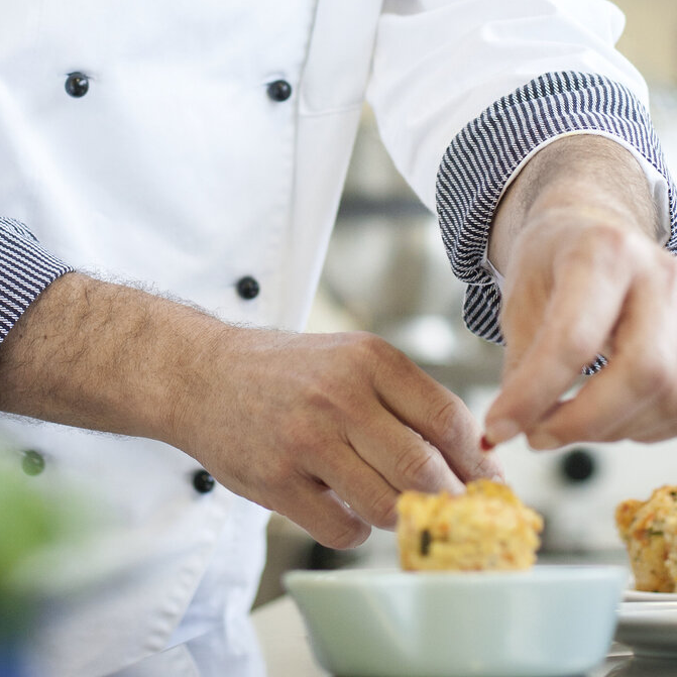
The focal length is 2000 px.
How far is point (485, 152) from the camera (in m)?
1.452
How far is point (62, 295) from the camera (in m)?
1.353
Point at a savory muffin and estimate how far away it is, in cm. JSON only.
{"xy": [467, 530], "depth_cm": 102.6}
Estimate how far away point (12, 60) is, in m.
1.571
